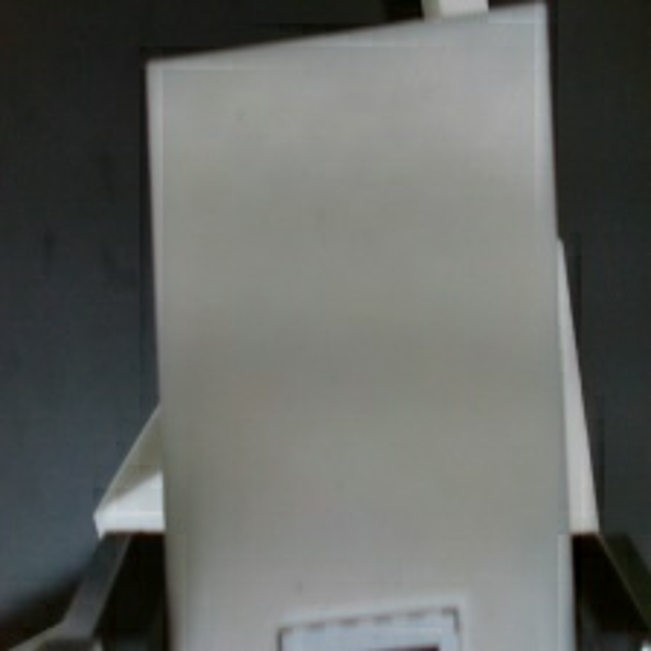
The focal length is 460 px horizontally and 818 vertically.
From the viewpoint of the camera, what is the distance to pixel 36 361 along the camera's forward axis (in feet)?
0.802

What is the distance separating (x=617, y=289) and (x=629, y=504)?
0.071 meters

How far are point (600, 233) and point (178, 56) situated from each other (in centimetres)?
22.4

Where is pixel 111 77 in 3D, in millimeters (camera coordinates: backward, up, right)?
(-230, 68, -109)

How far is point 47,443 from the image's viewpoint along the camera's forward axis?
0.249m

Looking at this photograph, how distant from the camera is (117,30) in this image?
0.228m

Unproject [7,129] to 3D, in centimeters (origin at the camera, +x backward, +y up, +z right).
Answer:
(-23.2, 5.4, -16.3)

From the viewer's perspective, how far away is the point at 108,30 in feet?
0.747

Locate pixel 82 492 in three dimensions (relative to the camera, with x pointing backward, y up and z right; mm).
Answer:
(-253, -53, -136)

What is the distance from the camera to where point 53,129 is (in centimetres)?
23.2

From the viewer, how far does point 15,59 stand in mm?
228

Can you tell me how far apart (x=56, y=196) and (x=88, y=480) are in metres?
0.087

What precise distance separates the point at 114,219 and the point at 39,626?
14.0 cm

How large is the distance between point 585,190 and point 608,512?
0.343 feet

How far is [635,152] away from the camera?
240 mm

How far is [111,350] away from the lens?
0.803 feet

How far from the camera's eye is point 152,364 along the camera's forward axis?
9.69 inches

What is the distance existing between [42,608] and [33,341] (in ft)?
0.285
